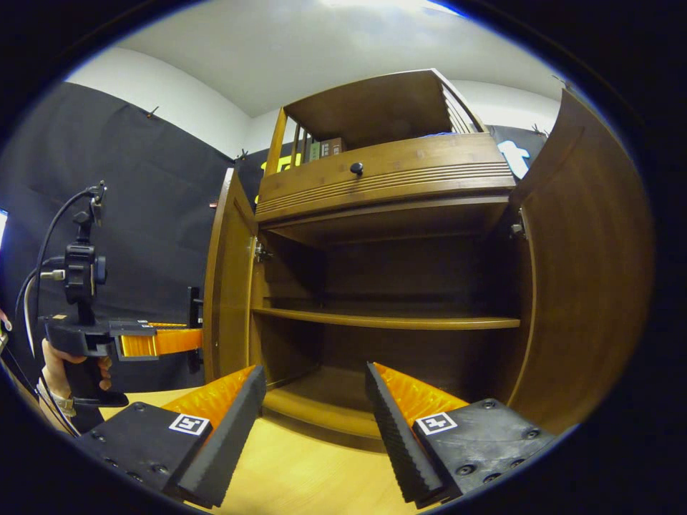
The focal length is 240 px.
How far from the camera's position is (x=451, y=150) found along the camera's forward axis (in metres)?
0.35

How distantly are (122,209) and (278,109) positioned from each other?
1746 millimetres

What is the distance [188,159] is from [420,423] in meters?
1.34

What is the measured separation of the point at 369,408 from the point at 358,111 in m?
1.05

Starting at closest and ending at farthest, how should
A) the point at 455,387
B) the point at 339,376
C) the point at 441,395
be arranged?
the point at 441,395
the point at 455,387
the point at 339,376

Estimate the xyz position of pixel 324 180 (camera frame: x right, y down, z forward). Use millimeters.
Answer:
(-36, -184, 457)

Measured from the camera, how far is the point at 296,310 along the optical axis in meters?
0.67

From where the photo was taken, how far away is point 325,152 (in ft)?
2.44

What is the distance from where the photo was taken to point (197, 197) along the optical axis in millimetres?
970

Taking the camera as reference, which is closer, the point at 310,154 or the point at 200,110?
the point at 310,154

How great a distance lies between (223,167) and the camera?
113.3cm

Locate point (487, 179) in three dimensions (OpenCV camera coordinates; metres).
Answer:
(0.246, -0.146, 0.310)

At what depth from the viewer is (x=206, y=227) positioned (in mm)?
1031

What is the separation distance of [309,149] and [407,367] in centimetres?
93.7

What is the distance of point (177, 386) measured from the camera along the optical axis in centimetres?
68.5

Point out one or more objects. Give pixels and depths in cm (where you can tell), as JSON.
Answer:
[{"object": "shelf", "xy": [385, 320], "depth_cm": 38.0}, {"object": "shoe cabinet", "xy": [385, 179], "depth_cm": 39.7}, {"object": "round knob", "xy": [357, 169], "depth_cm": 40.5}, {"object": "pale wooden floor", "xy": [298, 480]}]

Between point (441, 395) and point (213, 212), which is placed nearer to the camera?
point (441, 395)

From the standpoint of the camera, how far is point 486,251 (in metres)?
0.58
